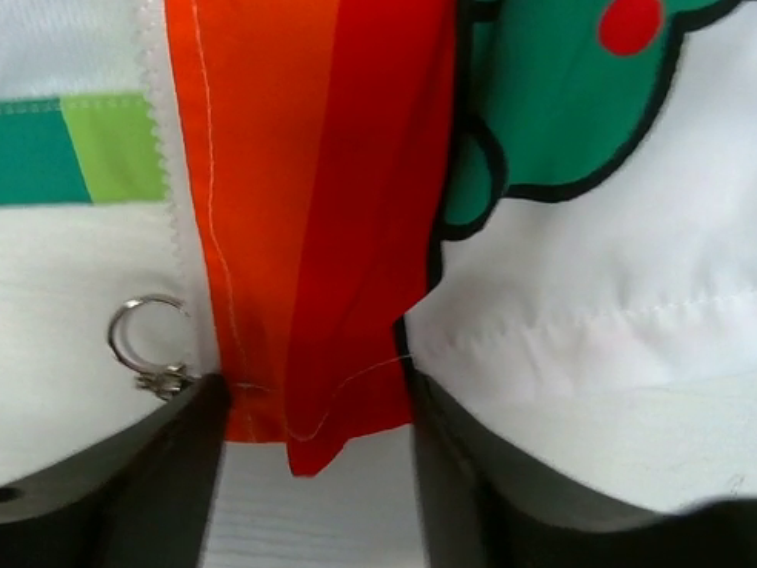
If the gripper moved sideways into the green cartoon frog at (x=580, y=25), which side of the gripper, right or left, would trail behind the contact, as the camera sees it? -> Left
Which direction, right or left, do you sweep the green cartoon frog at (x=580, y=25) to get it closer to the gripper, as the camera sees it? -> Left
